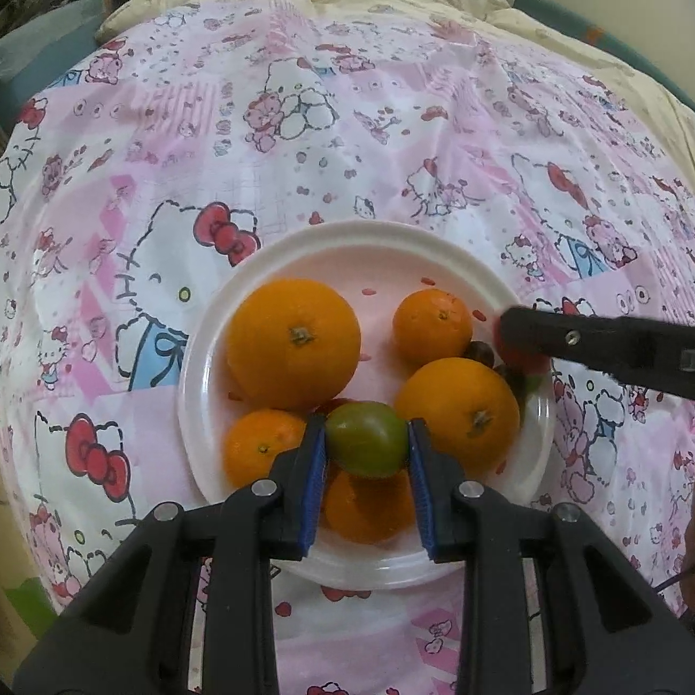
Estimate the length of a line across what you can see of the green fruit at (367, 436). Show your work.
Physical span ~ 2.7 cm
Edges: (367, 401), (367, 477)
Apparent span = 477 - 401 = 76 px
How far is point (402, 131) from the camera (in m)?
0.261
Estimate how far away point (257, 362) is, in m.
0.132
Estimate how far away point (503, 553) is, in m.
0.053
